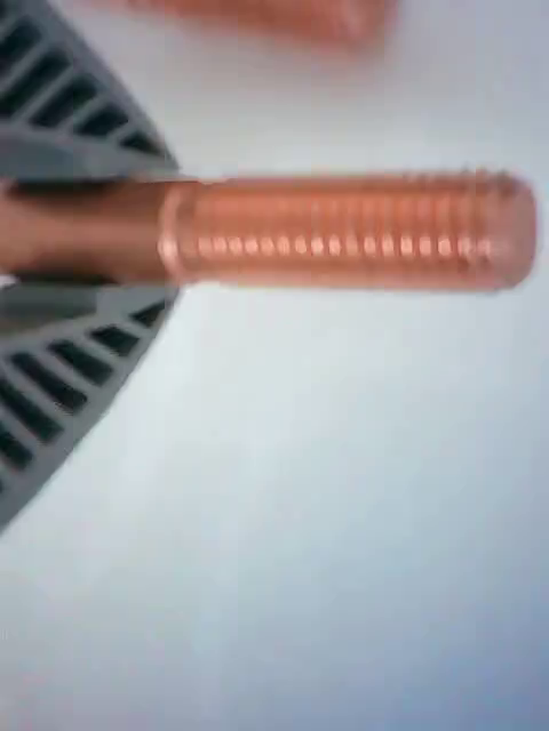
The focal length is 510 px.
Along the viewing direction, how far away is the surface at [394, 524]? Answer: 17.8 cm
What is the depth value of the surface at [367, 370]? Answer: 17.4 cm
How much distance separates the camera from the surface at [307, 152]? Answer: 16.4 cm
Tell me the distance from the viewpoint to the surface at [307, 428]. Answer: 16.2 cm
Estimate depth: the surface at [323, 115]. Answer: 16.8 cm
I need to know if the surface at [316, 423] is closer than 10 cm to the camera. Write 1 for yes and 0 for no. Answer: 0
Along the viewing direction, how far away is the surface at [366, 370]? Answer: 17.3 cm
